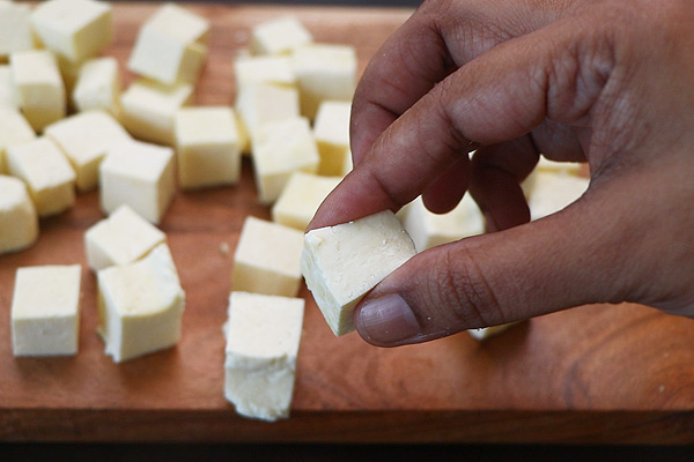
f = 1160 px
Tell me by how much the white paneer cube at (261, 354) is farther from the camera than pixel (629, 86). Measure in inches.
2.6 in.

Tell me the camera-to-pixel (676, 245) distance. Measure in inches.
7.9 in.

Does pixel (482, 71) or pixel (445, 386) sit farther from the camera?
Pixel (445, 386).

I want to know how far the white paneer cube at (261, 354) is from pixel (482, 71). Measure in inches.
3.7 in.

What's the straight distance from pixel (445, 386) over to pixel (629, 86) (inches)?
4.2 in.

